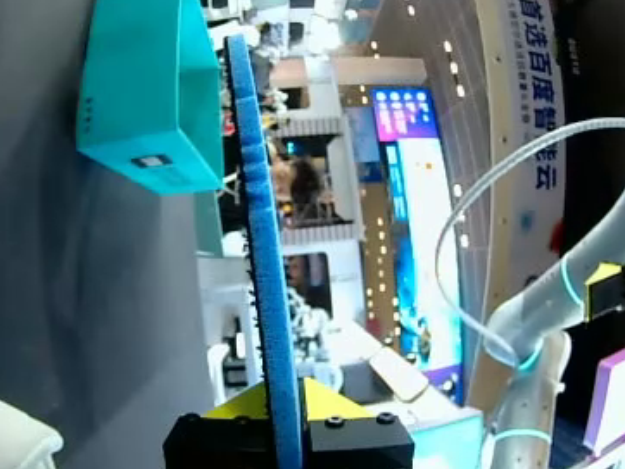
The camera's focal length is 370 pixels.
In this image, the depth of pixel <147, 318> is roughly 0.58 m.
From the look of it, pixel <137, 312> is 0.54 m from the camera.
Between pixel <147, 318> and pixel <332, 123>, the distance is 6.77 m.
